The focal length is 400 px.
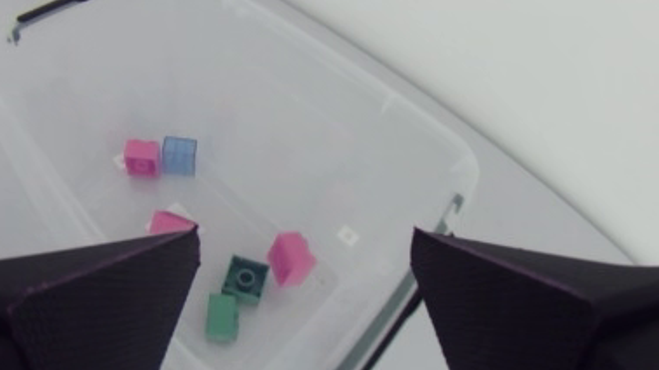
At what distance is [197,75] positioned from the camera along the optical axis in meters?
0.316

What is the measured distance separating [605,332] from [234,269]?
290 mm

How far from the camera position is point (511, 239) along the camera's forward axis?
0.428 meters

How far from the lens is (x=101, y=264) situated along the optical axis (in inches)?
2.45

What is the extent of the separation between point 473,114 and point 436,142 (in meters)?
0.336

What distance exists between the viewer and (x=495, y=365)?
6.9cm

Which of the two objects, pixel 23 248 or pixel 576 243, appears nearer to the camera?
pixel 23 248

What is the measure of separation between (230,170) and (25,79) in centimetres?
20.4

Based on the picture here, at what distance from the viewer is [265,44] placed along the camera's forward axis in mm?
264

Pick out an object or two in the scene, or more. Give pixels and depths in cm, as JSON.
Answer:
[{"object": "container", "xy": [274, 105], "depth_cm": 28.9}]

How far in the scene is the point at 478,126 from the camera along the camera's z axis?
534 mm

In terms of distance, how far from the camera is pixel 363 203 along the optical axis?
0.994 ft

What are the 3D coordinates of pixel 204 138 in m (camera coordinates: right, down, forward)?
(-0.116, -0.042, 0.357)

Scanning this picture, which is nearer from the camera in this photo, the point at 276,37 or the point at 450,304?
the point at 450,304

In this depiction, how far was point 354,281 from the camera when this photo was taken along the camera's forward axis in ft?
1.142

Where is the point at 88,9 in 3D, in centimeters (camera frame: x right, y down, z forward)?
(-17.3, -12.1, 22.5)

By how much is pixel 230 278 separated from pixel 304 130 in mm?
129

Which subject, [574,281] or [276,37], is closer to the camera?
[574,281]
